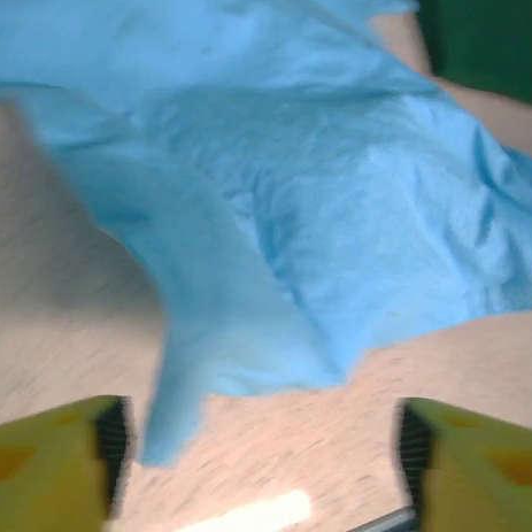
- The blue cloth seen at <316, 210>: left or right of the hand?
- Right.
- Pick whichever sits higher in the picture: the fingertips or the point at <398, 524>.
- The fingertips.
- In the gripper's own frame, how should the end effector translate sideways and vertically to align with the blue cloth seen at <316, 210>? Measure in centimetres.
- Right: 3.4 centimeters, then down: 2.9 centimeters.
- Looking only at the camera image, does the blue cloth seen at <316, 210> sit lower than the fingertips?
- No.
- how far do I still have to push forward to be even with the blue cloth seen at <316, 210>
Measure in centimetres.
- Roughly 19.4 centimeters.
